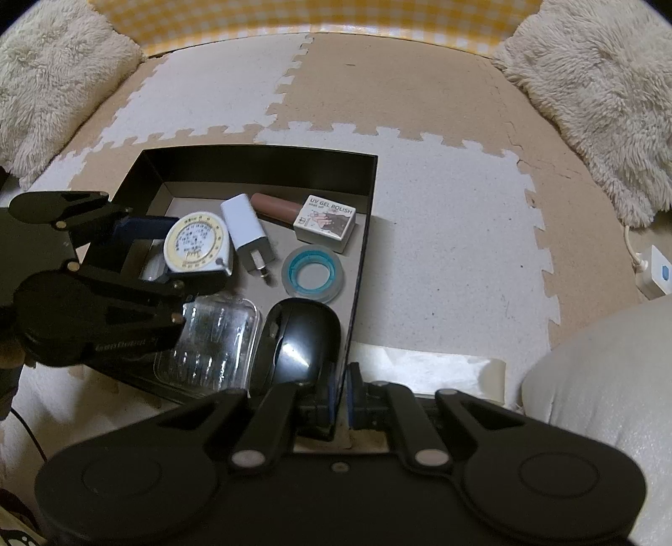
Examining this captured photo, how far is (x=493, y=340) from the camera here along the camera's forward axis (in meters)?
0.217

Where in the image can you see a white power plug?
(657,273)

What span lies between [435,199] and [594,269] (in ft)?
0.603

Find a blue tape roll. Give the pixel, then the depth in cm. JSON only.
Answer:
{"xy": [313, 273], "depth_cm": 23.2}

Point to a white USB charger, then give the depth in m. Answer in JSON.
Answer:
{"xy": [248, 233], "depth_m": 0.204}

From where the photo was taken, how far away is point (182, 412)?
2.58 inches

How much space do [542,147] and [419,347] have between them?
11.99 inches

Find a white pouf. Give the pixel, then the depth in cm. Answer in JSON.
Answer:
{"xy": [601, 399], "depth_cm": 12.3}

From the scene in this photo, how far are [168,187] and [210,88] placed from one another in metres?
0.210

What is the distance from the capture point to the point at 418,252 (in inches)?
9.58

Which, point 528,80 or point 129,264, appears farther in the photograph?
point 528,80

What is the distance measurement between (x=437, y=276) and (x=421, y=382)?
8.4cm

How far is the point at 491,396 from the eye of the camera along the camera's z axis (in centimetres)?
18.9

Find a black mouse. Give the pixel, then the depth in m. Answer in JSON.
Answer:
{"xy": [300, 336], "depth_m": 0.185}

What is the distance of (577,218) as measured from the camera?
0.263m

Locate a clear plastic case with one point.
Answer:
(210,349)

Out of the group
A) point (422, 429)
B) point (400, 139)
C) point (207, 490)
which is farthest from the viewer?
point (400, 139)

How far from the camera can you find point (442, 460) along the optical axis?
0.173 ft

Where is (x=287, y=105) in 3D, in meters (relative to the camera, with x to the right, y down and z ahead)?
(-0.065, -0.218, 0.315)

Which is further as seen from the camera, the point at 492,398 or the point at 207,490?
the point at 492,398

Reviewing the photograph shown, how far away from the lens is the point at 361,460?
0.055m

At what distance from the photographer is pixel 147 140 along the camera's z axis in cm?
30.4

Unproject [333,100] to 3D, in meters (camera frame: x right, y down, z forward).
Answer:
(-0.012, -0.224, 0.317)
